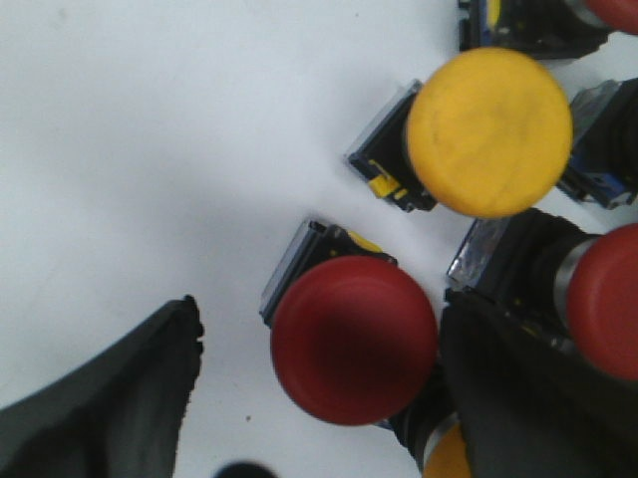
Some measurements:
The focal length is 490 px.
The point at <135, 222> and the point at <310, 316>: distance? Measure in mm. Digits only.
94
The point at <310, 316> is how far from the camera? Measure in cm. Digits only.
10.7
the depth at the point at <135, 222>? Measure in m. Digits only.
0.174
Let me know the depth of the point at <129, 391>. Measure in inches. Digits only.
3.2
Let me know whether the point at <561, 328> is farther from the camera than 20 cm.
No.
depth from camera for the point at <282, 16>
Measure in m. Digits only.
0.176
